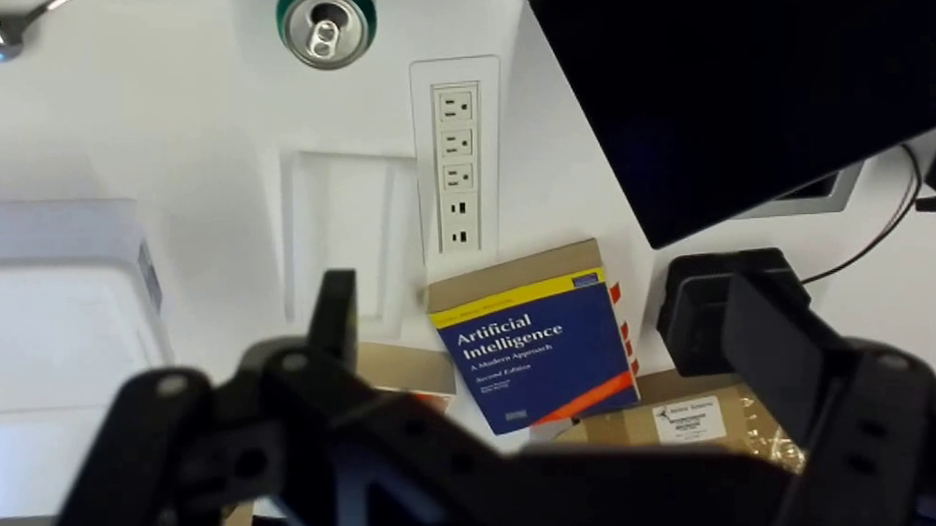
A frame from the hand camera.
Edge to edge, the book at (532, 334) spans 7.2 in.
